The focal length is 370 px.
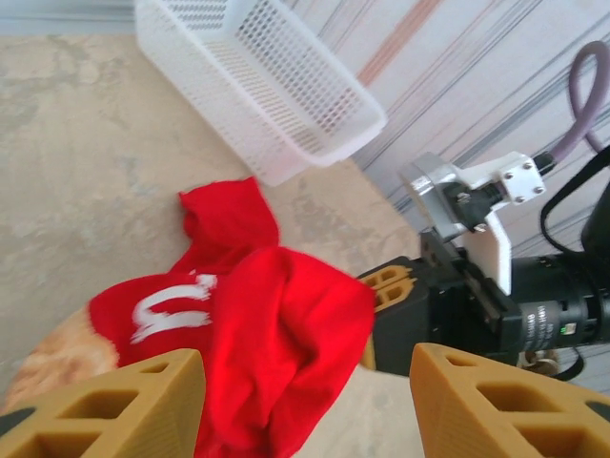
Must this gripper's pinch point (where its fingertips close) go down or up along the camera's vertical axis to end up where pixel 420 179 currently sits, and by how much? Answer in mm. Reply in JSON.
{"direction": "up", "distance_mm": 59}

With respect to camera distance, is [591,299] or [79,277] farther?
[79,277]

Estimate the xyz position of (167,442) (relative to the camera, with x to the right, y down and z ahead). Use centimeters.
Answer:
(-2.6, 4.2, 7.2)

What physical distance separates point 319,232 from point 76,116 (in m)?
0.320

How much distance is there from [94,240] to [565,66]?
2.102 ft

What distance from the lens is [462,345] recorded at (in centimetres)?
20.7

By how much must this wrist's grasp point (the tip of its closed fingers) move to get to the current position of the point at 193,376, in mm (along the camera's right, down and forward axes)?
(-26, 1, -7)

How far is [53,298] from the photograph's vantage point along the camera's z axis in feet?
0.969

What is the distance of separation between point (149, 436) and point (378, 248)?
53.3 centimetres

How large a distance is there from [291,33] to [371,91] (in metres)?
0.175

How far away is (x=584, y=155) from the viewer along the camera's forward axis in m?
0.550

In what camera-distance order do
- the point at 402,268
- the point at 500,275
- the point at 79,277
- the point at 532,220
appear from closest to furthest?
the point at 500,275 → the point at 402,268 → the point at 79,277 → the point at 532,220

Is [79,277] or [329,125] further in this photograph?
[329,125]

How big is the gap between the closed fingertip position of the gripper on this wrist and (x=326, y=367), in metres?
0.077

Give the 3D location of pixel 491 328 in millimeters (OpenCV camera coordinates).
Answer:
(97, 52, 188)

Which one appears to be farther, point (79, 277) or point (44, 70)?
point (44, 70)

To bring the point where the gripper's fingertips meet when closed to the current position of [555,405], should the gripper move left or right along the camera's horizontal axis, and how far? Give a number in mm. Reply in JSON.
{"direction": "right", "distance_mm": 43}

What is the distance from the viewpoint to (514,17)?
53.0 centimetres

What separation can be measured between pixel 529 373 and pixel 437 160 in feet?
0.486

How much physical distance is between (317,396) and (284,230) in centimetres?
32.8

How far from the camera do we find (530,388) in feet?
0.226

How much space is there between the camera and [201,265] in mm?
369

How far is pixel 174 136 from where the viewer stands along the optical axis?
18.18 inches

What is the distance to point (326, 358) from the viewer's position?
0.539 feet

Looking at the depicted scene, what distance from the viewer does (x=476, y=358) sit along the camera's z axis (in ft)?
0.268

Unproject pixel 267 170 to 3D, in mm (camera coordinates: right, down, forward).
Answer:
(-43, -72, 478)

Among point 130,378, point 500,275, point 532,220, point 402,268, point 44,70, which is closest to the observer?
point 130,378
